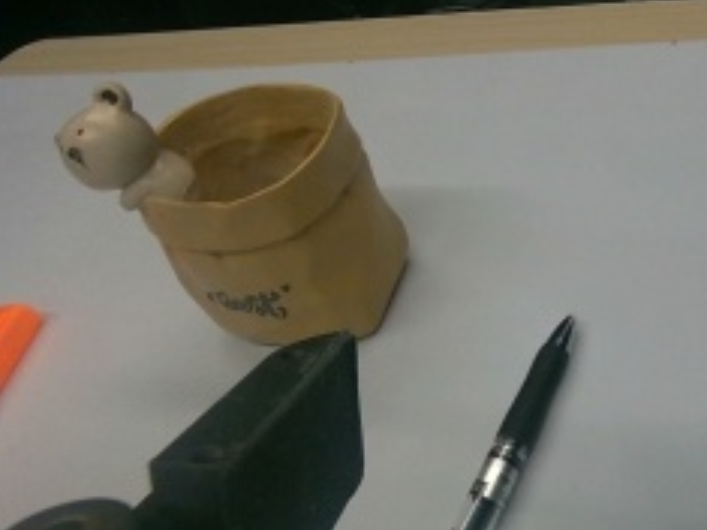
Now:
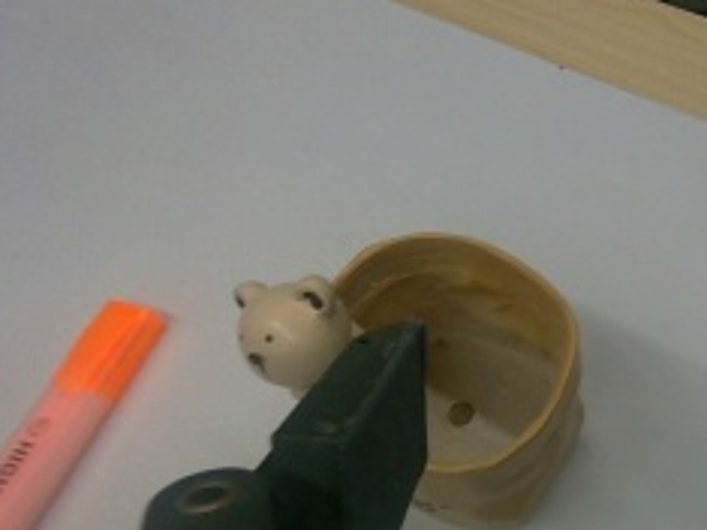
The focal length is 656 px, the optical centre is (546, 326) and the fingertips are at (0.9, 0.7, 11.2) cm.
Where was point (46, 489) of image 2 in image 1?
out of view
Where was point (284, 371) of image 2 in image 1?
[101, 158]
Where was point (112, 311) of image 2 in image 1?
out of view
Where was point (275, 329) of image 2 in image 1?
[85, 123]
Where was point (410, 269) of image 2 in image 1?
[215, 135]
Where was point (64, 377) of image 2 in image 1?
out of view
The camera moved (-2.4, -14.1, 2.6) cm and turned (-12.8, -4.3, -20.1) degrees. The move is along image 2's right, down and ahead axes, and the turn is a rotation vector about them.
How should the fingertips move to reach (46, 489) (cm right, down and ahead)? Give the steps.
Same point in image 1: out of view, so can't triangulate
Estimated depth ≈ 23.2 cm
Right of the camera ≈ -17.9 cm
Down from the camera ≈ 5.8 cm
From the fingertips = (right, down, depth) - fingertips = (-17.9, 5.8, 23.2) - (0.9, 0.7, 11.2) = (-18.8, 5.1, 12.0) cm
Would closing now pinch that exact spot? no
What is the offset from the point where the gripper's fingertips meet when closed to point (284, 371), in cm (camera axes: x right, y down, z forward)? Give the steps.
Same point in image 1: (101, 158)
Lens distortion: small
Corrected for the turn = (101, 158) rotated by (12.8, 4.3, 20.1) degrees = (239, -146)
Disparity in y = -146 - 371 = -517 px
Pixels from centre = -146 - 326 = -472 px
Depth = (focal length * move down - pixels from centre * move ahead) / disparity = (656 * (-14.1) - (-472) * 2.6) / (-517) = (-9249.6 - (-1227.2)) / (-517) = -8022.4 / (-517) = 15.5 cm
Right of the camera = (x - centre x) * depth / focal length = (284 - 546) * 15.5 / 656 = -6.2 cm
Down from the camera = (y - centre y) * depth / focal length = (371 - 326) * 15.5 / 656 = 1.1 cm
From the fingertips = (right, down, depth) - fingertips = (-6.2, 1.1, 15.5) - (0.9, 0.7, 11.2) = (-7.1, 0.4, 4.3) cm
Would closing now pinch that exact spot? no
